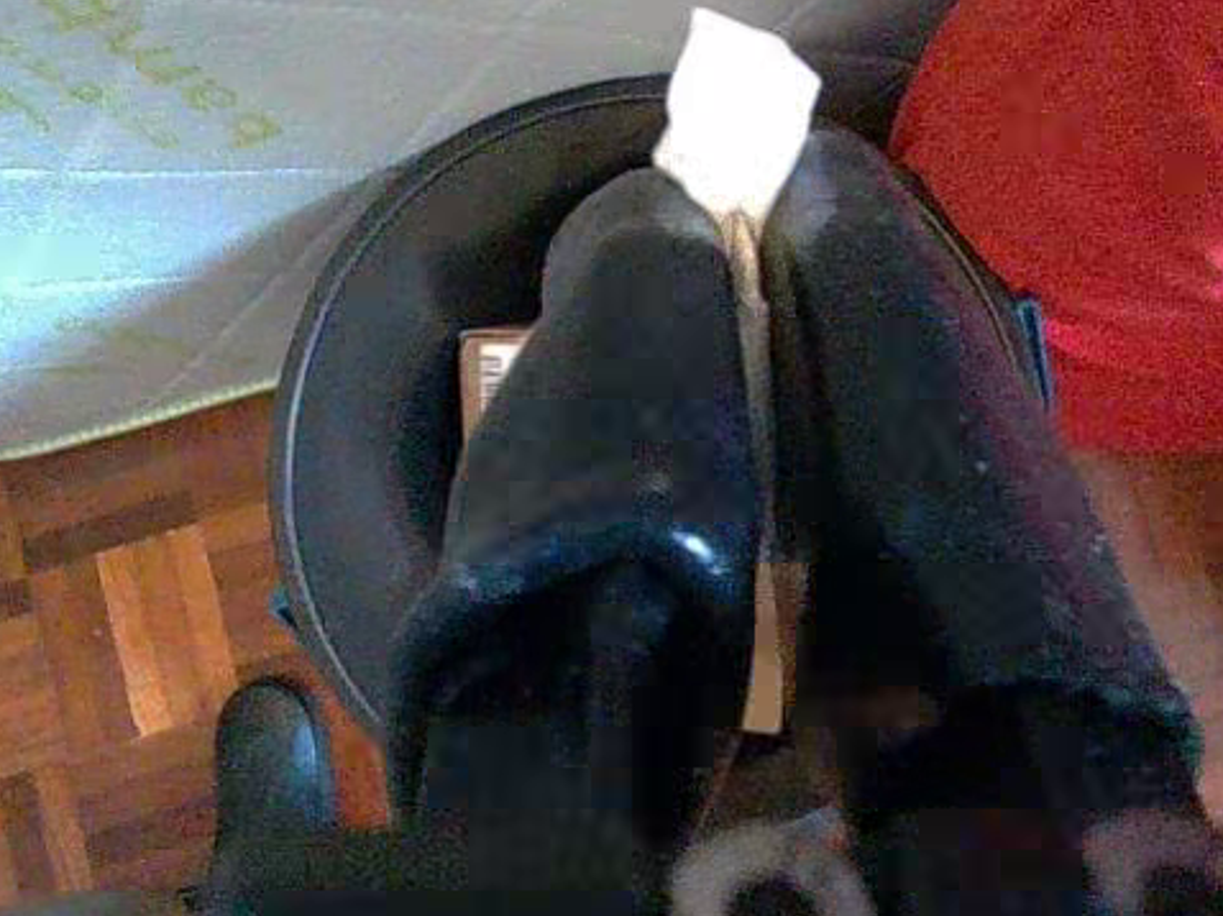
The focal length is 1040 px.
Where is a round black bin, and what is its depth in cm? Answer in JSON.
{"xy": [351, 446], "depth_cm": 43.0}
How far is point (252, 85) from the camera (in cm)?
31.2
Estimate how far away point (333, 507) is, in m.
0.41
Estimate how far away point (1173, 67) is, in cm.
24.1
